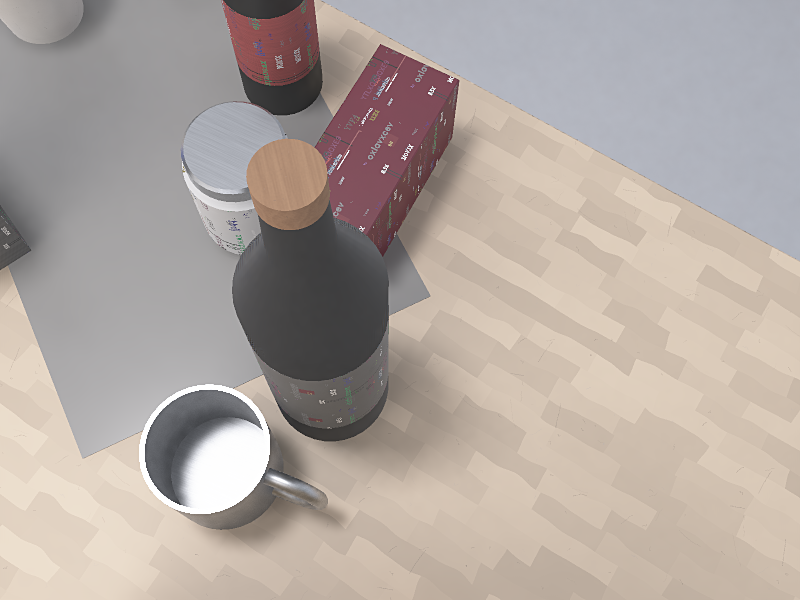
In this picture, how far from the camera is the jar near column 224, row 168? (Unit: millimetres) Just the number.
577

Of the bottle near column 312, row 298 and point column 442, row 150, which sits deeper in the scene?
point column 442, row 150

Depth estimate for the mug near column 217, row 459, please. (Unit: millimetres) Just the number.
611

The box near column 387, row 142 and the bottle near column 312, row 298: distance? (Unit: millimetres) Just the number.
221

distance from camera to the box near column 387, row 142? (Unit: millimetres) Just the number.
608

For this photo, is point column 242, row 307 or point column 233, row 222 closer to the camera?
point column 242, row 307

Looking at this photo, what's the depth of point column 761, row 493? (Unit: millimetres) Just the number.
611

